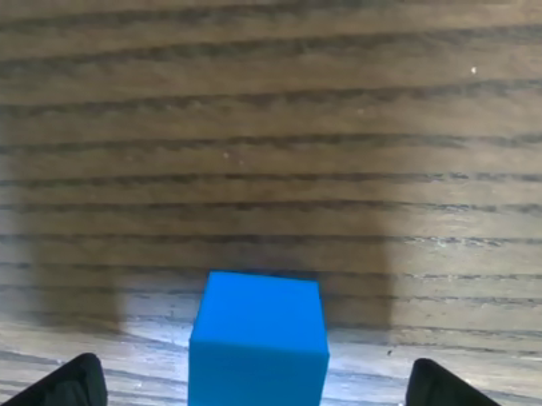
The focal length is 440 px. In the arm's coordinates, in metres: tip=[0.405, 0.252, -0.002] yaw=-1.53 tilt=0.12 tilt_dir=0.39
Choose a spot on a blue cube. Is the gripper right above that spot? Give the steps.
Blue cube: at (258, 353)
Spot straight below the gripper: (254, 379)
Gap right in the image ~ 0.002 m
Gap up in the image ~ 0.016 m
Image right, in the arm's axes = (cos(yaw), sin(yaw)) = (cos(-1.53), sin(-1.53)) = (0.041, -0.999)
Image up, in the arm's axes = (-sin(yaw), cos(yaw)) = (0.999, 0.041)
Move = gap right * image right + gap up * image up = 0.002 * (0.041, -0.999) + 0.016 * (0.999, 0.041) = (0.016, -0.001) m
Goal = tip + move = (0.405, 0.252) + (0.016, -0.001) = (0.421, 0.251) m
Distance to move = sqrt(0.016**2 + (-0.001)**2) = 0.016 m
Lined up (within 0.02 m)? 0.016 < 0.02, so yes
